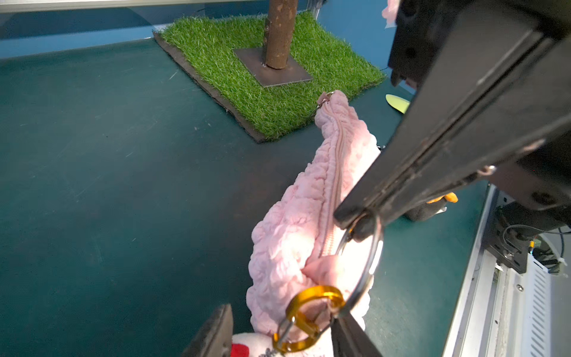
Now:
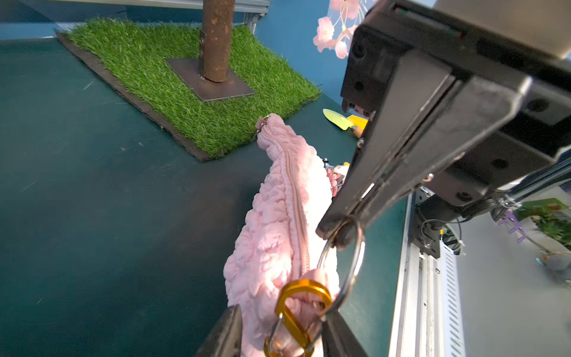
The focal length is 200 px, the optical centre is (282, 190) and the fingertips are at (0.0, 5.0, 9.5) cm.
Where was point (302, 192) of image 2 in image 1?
[345, 176]
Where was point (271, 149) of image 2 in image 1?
[327, 126]
